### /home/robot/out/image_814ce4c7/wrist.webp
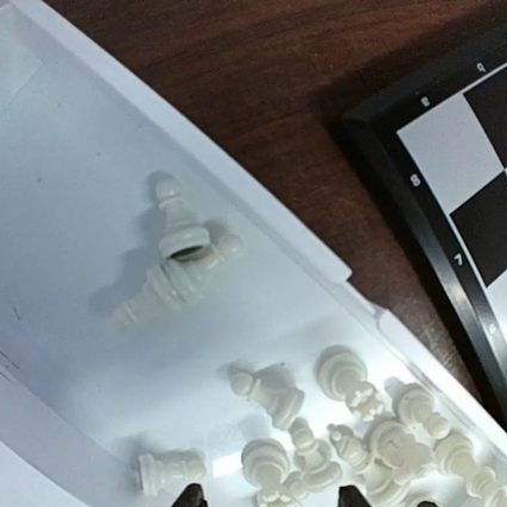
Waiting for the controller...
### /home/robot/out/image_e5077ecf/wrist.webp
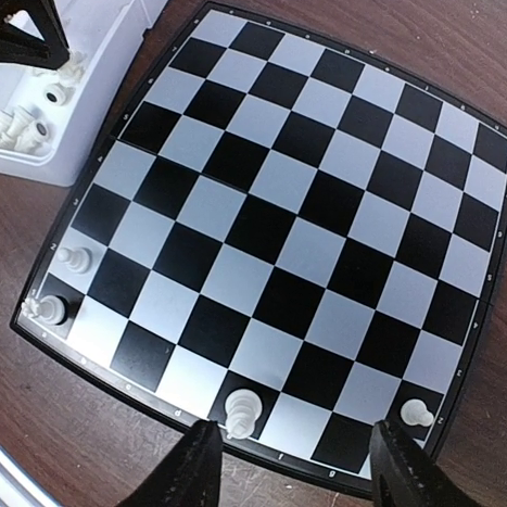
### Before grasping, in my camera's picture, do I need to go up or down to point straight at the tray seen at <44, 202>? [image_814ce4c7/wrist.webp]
Up.

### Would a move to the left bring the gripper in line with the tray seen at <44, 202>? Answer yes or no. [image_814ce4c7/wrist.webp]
Yes.

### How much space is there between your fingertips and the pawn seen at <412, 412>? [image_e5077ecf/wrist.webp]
About 12.6 centimetres.

